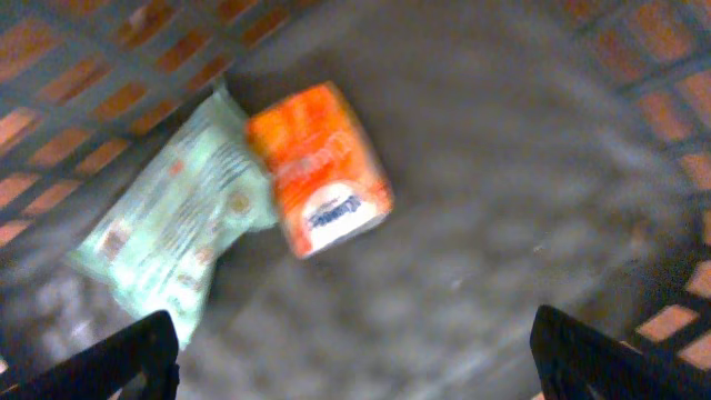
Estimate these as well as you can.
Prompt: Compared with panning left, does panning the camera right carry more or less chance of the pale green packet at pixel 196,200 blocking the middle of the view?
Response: less

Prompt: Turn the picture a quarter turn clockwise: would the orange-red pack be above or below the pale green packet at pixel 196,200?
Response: below

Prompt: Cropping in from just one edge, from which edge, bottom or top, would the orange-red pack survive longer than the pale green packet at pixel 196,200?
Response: bottom

